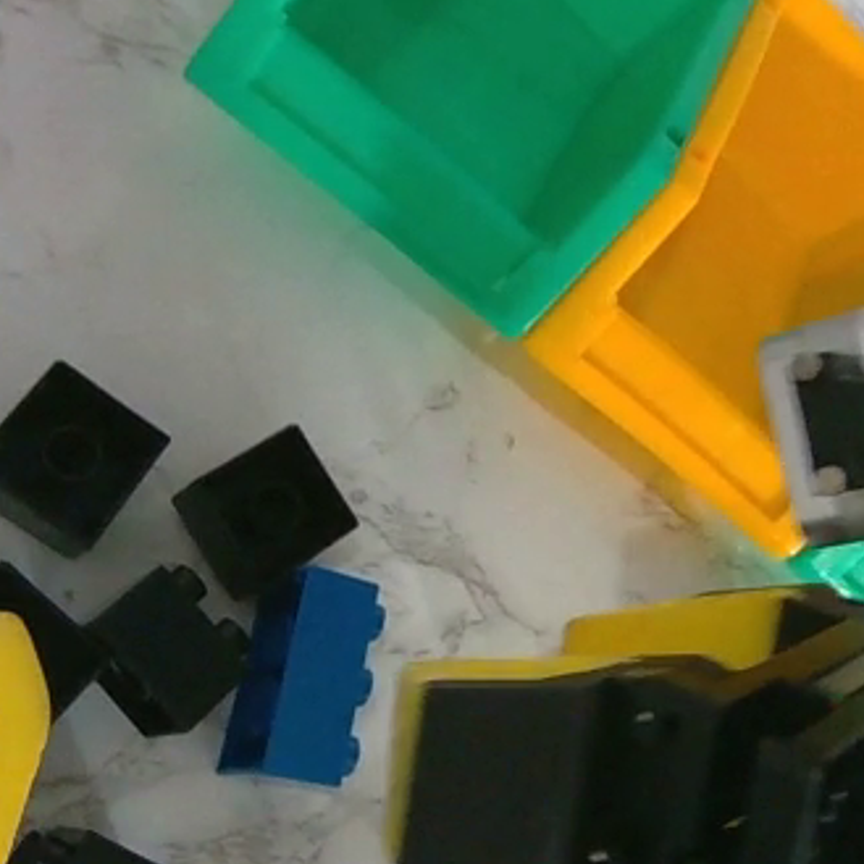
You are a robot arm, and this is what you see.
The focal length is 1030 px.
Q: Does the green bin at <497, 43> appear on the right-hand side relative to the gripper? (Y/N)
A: N
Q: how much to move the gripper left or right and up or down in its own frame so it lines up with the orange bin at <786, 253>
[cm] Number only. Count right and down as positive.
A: 9.7, 10.9
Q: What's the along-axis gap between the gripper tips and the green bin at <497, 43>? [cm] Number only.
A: 32.2
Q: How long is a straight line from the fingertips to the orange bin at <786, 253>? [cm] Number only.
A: 37.3
